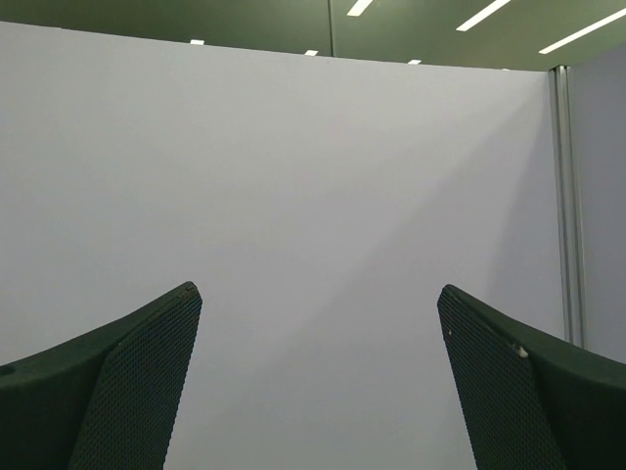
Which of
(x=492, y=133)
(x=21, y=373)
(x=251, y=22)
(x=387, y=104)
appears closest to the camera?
(x=21, y=373)

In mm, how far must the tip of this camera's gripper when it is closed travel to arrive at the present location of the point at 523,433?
78

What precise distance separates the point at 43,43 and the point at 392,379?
2.414ft

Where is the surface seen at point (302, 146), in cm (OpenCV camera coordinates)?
(-1.6, -14.4, 69.0)

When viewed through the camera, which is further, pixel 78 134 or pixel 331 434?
pixel 331 434

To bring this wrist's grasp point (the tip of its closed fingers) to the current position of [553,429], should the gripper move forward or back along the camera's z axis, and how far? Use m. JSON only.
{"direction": "back", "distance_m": 0.073}

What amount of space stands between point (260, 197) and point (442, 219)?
13.35 inches

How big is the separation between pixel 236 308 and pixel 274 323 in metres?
0.065

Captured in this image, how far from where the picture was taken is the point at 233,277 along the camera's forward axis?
64.7 cm

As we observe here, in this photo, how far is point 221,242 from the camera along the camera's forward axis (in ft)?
2.111

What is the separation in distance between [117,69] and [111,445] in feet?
2.100

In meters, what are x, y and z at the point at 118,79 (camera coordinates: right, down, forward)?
(-0.278, -0.222, 0.611)

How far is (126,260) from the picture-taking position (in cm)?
60.2

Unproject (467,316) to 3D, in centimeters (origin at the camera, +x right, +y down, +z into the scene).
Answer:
(4.5, 2.4, 12.1)

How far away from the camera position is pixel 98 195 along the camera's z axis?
0.595 m

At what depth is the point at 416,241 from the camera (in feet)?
2.460

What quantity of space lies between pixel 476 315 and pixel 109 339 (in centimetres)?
9.2

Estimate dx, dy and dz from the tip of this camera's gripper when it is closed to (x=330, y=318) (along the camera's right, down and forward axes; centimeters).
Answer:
(2.6, 11.8, 54.5)

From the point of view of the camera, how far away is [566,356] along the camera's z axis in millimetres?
83

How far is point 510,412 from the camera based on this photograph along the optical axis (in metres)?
0.093

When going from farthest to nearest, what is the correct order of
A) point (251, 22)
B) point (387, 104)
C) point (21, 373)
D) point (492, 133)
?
1. point (251, 22)
2. point (492, 133)
3. point (387, 104)
4. point (21, 373)

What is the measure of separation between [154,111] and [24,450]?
629mm

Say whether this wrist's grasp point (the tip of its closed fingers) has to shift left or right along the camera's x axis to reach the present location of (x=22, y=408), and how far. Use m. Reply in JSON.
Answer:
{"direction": "left", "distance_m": 0.045}

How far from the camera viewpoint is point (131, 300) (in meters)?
0.602

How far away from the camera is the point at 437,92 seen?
0.775 meters

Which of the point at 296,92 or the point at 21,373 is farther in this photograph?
the point at 296,92

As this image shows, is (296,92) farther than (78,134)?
Yes
